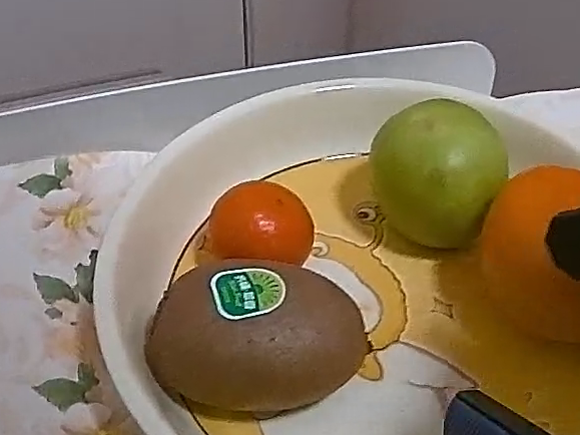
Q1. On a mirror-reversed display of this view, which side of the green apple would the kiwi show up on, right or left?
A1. right

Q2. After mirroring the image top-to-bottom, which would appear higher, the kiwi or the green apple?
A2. the kiwi

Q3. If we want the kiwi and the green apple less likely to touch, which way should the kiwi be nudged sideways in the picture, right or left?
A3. left

